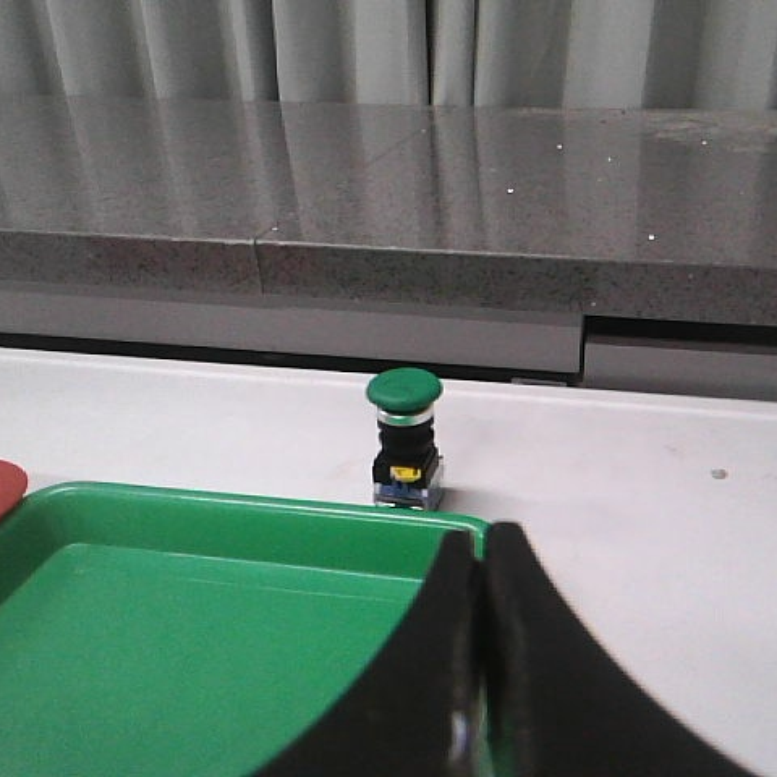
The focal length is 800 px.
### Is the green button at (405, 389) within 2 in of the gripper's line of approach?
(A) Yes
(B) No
B

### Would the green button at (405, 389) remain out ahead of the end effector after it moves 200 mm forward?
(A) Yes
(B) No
A

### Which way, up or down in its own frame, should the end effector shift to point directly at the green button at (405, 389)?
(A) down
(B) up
A

